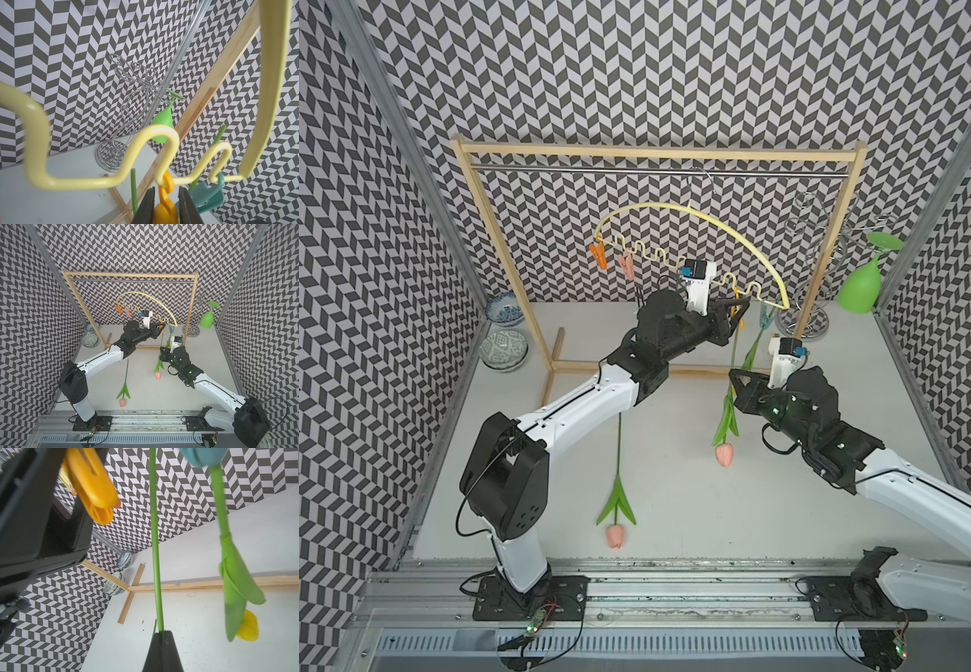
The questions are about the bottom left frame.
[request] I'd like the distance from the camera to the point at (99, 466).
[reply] 6.0 cm
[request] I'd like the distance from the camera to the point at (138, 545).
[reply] 74.3 cm
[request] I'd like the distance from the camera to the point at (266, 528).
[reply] 31.1 cm
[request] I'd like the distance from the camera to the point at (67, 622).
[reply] 60.6 cm
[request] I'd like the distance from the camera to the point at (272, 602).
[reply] 22.9 cm
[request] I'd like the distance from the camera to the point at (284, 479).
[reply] 32.1 cm
